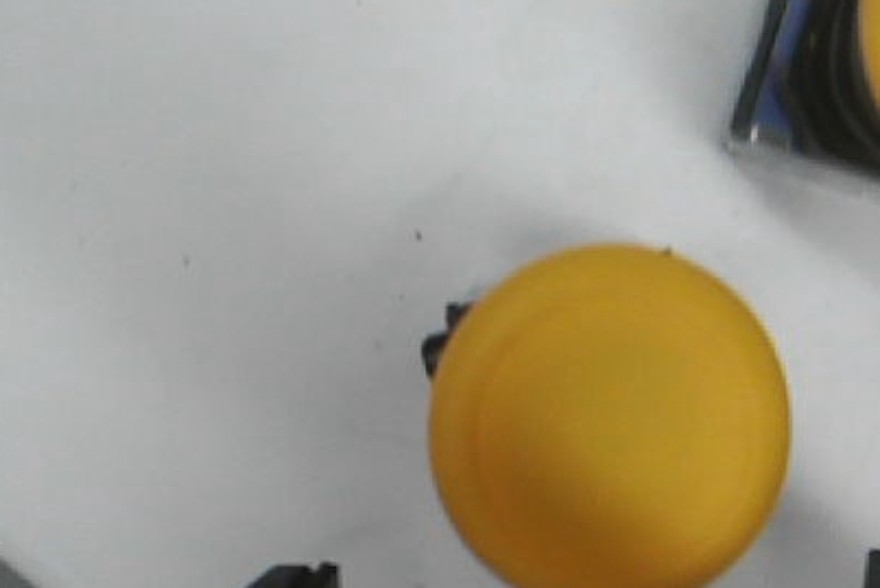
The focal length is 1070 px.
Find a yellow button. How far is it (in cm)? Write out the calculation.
Position in the image: (610, 414)
Endpoints: (431, 428), (789, 428)
Apparent size = 789 - 431 = 358 px
Physical size ≈ 3.7 cm
Distance = focal length · physical size / apparent size = 1070 · 3.7 / 358 = 11.1 cm
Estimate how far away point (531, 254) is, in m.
0.181
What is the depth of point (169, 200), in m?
0.175
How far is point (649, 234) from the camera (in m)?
0.182
